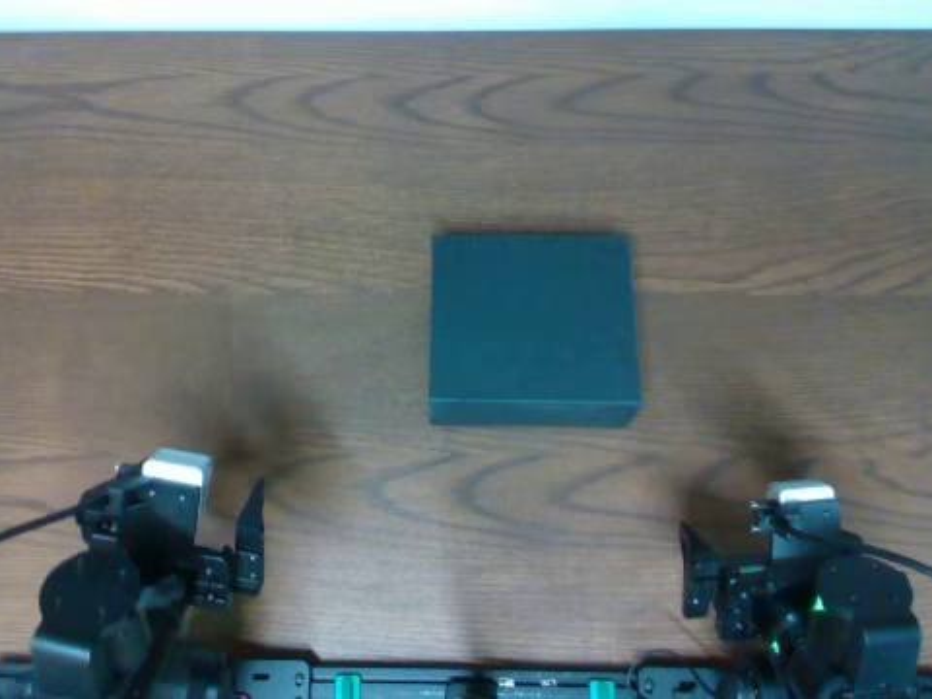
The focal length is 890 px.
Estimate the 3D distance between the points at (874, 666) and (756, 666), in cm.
15.5
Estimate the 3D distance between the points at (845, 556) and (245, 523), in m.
0.415
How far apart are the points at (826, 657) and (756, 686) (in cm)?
12.5
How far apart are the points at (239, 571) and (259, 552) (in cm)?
2.5
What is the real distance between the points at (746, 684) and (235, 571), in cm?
40.5
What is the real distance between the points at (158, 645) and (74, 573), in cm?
9.2
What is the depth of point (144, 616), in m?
0.531
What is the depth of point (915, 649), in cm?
53.7
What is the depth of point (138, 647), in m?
0.534
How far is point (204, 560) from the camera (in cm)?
62.2
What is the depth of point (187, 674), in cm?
69.3
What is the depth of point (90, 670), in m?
0.491
